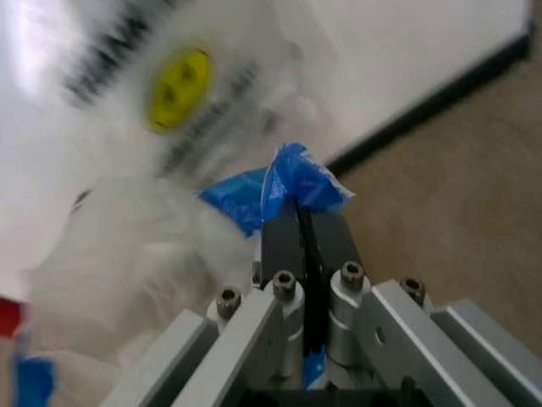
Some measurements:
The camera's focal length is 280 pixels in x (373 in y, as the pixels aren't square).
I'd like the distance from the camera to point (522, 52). Point (522, 52) sits about 503 millimeters away.
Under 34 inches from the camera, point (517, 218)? yes
